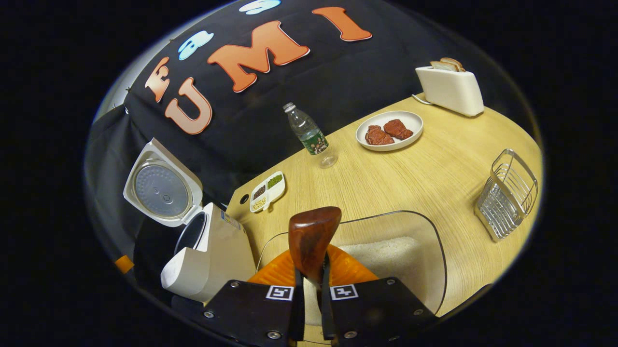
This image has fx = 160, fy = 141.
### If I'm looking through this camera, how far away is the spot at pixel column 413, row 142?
32.8 centimetres

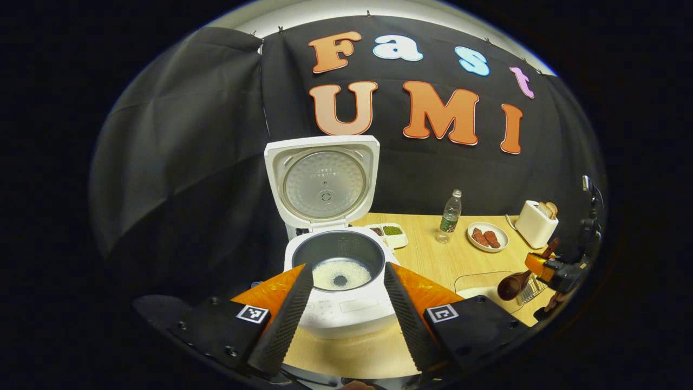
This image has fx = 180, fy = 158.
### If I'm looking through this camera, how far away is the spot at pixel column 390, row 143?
73.3 centimetres

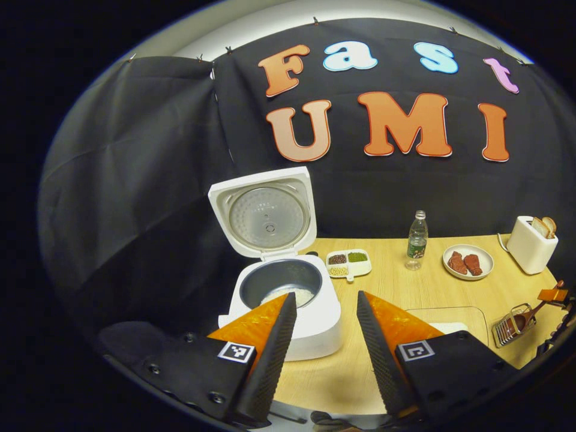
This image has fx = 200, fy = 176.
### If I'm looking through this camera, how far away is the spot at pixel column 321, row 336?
27.4 centimetres

